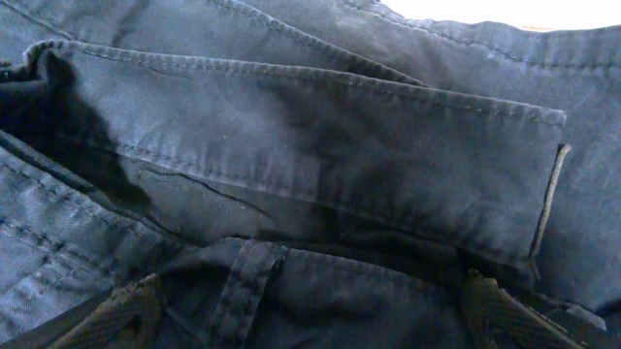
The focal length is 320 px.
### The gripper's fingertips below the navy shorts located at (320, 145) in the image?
Yes

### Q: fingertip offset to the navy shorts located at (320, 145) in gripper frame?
Right: 0.4 cm; up: 2.9 cm; forward: 4.3 cm

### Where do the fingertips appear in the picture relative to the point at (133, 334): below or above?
Above

